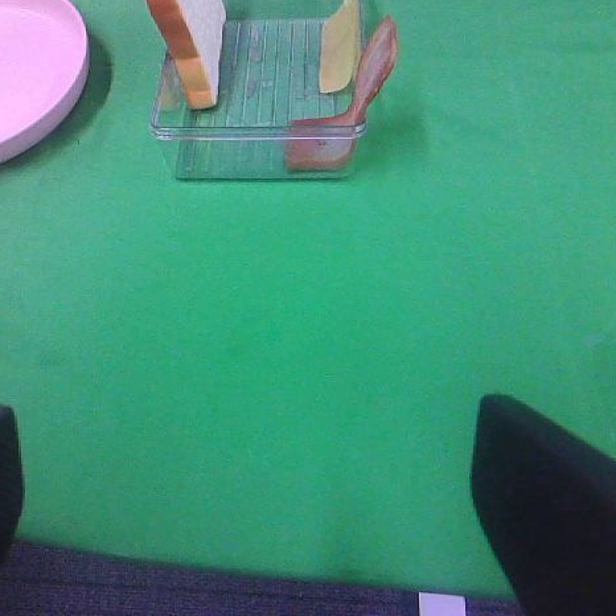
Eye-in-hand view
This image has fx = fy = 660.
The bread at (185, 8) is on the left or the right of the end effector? Left.
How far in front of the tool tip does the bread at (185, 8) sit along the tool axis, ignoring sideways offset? About 0.349 meters.
